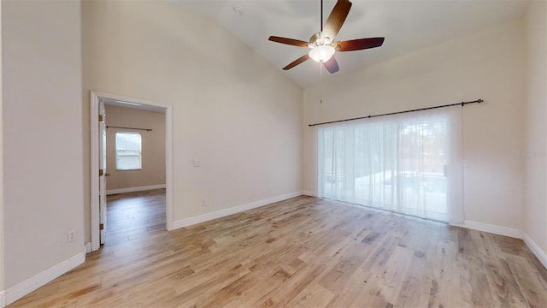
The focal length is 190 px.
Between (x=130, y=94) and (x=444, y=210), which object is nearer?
(x=130, y=94)

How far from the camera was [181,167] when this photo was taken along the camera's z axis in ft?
10.8

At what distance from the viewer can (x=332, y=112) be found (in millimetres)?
5012

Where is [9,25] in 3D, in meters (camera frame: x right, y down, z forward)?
(-2.32, -1.13, 1.68)

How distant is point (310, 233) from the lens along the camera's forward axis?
3.02 meters

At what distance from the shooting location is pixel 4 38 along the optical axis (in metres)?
1.64

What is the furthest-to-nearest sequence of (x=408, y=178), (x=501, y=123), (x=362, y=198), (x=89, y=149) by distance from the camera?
(x=362, y=198) > (x=408, y=178) > (x=501, y=123) > (x=89, y=149)

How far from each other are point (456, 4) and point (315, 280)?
405 cm

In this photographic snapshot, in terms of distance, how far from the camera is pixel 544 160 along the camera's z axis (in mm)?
2229

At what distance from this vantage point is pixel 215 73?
373cm

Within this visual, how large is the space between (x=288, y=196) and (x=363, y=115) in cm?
278

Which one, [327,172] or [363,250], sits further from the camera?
[327,172]

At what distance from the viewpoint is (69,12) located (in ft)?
6.98

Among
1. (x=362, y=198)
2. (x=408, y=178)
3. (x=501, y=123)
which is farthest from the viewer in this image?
(x=362, y=198)

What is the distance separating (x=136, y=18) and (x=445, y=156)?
18.1 feet

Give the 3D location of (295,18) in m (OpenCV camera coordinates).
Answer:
(0.38, -2.33, 3.29)

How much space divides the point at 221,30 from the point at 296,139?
3.17m

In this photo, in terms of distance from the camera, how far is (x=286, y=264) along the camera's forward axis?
2.19m

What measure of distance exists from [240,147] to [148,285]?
108 inches

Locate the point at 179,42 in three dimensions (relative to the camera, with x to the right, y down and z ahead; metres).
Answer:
(-1.61, -1.92, 3.29)

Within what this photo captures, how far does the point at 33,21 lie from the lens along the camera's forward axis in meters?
1.83

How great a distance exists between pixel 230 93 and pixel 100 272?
3305mm

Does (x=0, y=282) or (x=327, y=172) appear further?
(x=327, y=172)
